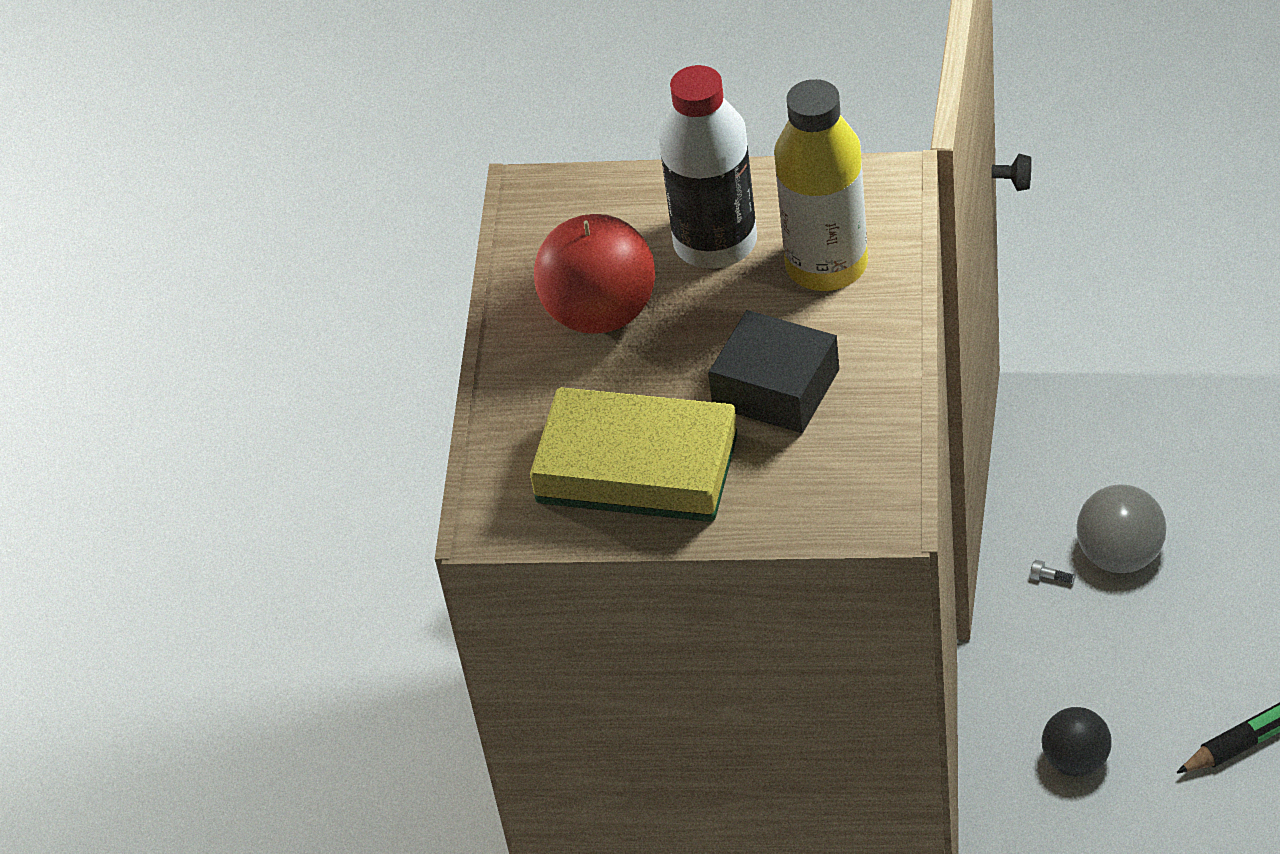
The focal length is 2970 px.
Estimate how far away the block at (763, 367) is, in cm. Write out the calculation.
True size ≈ 6.5 cm
Opposite edges: (719, 354), (828, 387)
Apparent size = √((828 − 719)² + (387 − 354)²) = 114 px
Distance from the camera = focal length × true size ÷ apparent size = 2970 × 6.5 ÷ 114 = 169.3 cm
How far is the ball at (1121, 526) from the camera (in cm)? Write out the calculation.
True size ≈ 6.5 cm
Opposite edges: (1121, 484), (1121, 572)
Apparent size = 572 − 484 = 88 px
Distance from the camera = focal length × true size ÷ apparent size = 2970 × 6.5 ÷ 88 = 219.4 cm
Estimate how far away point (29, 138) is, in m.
2.695
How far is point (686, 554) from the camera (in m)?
1.648
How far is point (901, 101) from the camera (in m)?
2.607
